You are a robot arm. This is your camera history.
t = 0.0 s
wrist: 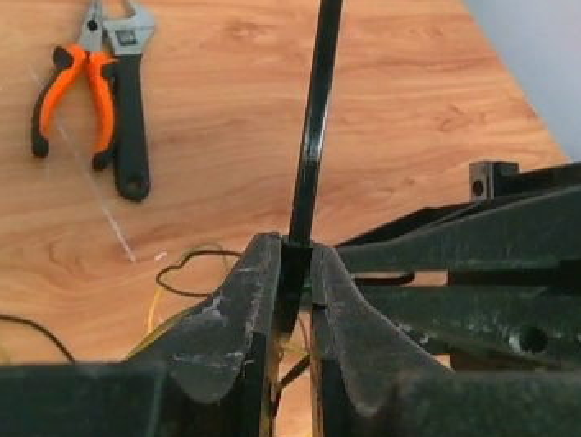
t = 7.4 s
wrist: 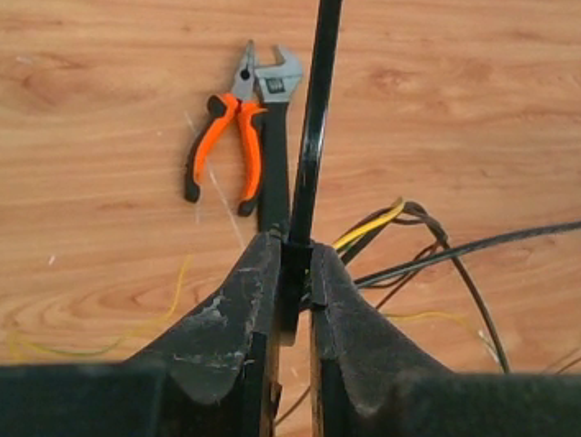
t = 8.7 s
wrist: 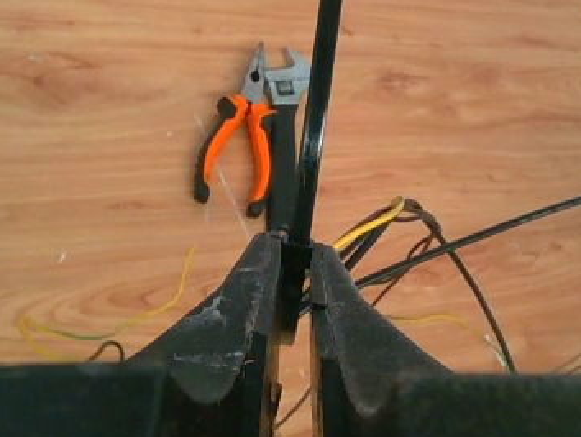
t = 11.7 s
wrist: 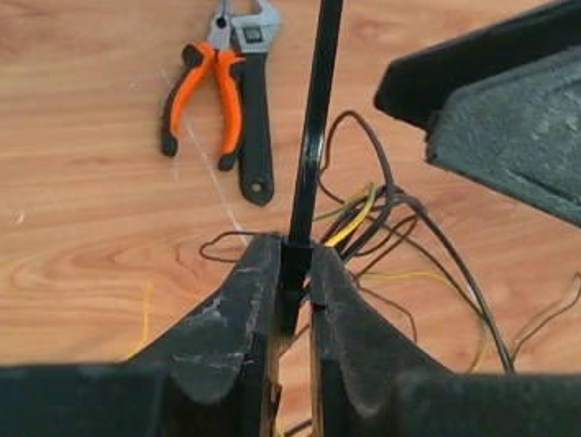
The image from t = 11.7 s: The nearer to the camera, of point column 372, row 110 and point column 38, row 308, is point column 38, row 308.
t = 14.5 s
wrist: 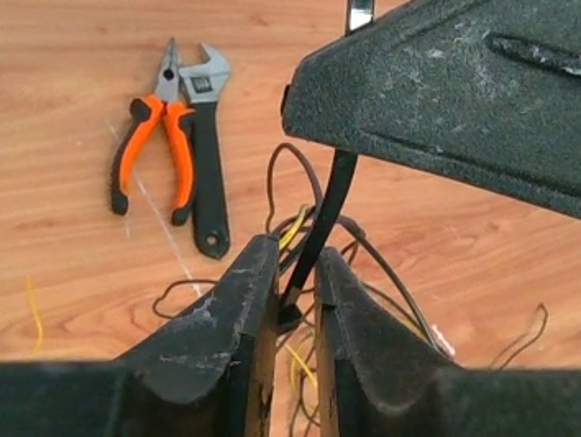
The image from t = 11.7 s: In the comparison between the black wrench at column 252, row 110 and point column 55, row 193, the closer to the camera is point column 55, row 193.
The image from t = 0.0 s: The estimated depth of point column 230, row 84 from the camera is 549 mm.
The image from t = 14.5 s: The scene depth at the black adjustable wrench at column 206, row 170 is 460 mm.
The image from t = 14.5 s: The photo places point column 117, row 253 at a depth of 410 mm.
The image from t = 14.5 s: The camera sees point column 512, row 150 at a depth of 109 mm.
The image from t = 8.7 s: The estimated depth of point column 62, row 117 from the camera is 454 mm.
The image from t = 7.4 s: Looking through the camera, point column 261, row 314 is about 100 mm away.
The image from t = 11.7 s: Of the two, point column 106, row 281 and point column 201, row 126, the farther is point column 201, row 126.
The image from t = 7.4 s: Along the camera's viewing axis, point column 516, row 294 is 529 mm out.
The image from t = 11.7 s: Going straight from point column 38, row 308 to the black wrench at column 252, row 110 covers 202 mm.
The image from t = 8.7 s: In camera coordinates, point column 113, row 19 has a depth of 512 mm.
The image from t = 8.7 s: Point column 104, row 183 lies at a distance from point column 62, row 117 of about 59 mm.
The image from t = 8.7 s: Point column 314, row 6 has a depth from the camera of 608 mm.
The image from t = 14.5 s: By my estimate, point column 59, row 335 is 371 mm from the camera.
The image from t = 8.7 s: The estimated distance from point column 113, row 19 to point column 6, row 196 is 182 mm.
